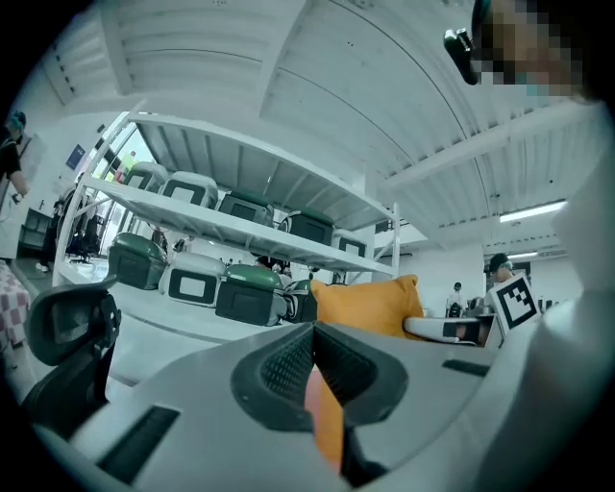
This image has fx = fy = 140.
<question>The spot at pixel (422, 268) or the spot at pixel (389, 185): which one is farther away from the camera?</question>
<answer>spot at pixel (422, 268)</answer>
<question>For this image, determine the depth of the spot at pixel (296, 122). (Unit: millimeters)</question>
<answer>1305</answer>
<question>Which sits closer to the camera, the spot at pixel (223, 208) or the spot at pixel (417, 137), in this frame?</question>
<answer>spot at pixel (223, 208)</answer>
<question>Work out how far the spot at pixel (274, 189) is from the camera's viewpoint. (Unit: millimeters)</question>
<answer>1003</answer>
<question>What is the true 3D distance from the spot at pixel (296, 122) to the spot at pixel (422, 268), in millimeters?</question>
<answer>4368</answer>
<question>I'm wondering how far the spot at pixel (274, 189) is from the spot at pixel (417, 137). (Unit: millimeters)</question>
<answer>1614</answer>
